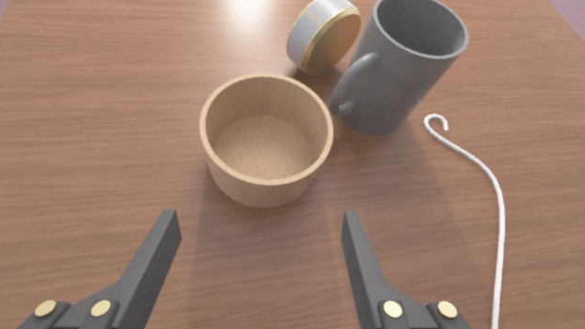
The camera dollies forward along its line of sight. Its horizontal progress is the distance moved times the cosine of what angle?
62 deg
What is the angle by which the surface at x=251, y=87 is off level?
89 deg
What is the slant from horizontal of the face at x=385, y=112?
90 deg
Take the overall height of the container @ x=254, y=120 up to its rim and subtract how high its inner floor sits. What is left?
57 mm
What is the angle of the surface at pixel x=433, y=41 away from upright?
0 deg
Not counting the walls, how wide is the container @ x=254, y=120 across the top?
101 mm
